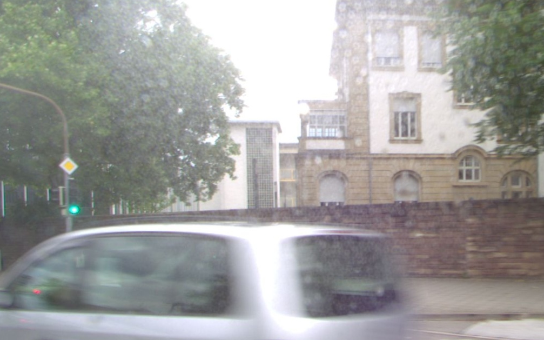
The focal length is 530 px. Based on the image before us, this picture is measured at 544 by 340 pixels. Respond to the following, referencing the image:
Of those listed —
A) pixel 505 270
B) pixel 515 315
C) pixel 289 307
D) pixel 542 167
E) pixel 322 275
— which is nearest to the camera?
pixel 322 275

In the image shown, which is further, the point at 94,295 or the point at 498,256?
the point at 498,256

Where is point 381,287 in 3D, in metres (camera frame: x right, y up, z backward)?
(0.79, -0.82, -3.74)

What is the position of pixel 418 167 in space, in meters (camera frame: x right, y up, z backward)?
(9.11, 0.25, -32.42)

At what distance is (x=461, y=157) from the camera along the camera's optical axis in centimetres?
3219

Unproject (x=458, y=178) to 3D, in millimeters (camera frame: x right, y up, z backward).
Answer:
(11648, -390, -32153)

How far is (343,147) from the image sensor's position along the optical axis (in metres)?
33.1

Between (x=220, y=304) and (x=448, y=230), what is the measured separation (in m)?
12.5

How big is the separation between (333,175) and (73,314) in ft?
97.8

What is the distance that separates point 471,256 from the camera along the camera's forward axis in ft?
48.4

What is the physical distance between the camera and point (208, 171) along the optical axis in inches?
1193

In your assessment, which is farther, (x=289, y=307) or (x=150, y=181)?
(x=150, y=181)

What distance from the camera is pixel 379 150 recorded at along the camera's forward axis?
32818 millimetres

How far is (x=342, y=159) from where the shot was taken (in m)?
32.8

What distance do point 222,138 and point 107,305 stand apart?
27565 mm

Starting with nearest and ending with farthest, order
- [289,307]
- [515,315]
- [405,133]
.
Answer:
[289,307] → [515,315] → [405,133]

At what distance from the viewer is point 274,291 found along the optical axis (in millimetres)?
3019

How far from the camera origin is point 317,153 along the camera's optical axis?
33.1m

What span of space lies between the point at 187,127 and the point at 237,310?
24.0 meters

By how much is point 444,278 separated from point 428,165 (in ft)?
99.6

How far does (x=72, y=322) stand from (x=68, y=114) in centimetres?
1802

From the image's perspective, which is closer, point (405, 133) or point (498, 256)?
point (498, 256)

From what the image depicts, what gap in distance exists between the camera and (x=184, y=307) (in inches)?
140
